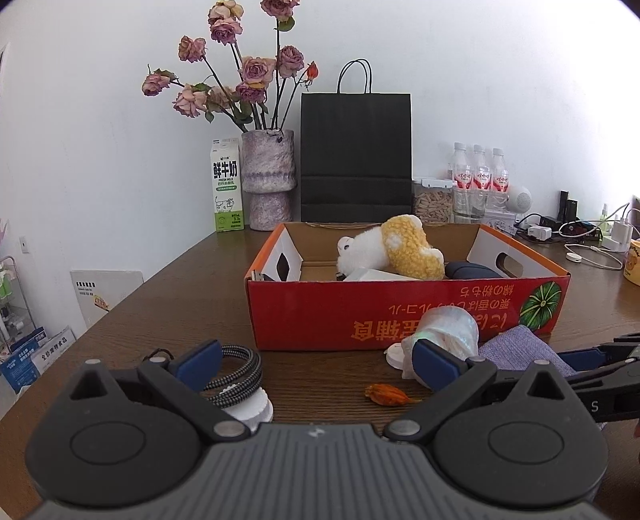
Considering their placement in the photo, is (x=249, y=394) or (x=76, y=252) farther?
(x=76, y=252)

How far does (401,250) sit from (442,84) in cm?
60.2

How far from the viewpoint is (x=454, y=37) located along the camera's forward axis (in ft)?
1.905

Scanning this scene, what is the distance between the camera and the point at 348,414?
0.635ft

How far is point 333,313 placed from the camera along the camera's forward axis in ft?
0.800

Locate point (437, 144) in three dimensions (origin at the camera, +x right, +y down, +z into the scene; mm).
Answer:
(318, -326, 700)

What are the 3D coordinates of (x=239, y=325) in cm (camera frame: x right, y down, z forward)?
(-8.4, 6.2, 31.2)

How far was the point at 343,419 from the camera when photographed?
0.622 feet

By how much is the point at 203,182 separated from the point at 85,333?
59.7cm

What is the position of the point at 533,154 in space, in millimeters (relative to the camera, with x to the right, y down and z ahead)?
(645, -339, 673)

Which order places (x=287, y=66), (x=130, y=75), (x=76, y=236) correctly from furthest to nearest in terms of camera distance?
1. (x=76, y=236)
2. (x=130, y=75)
3. (x=287, y=66)

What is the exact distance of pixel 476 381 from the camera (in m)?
0.077

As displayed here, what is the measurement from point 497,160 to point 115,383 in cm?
88.0

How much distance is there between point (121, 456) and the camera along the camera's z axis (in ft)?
0.135

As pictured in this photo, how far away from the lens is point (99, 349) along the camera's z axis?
252 millimetres

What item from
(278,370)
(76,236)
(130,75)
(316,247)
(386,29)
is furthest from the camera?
(76,236)

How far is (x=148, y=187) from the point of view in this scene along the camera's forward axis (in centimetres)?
78.9

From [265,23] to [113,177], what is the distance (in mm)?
670

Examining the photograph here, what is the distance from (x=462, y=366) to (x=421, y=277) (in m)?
0.246

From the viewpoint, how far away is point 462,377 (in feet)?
0.264

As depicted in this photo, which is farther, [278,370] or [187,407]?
[278,370]

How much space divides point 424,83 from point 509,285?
659 mm

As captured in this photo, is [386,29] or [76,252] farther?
[76,252]
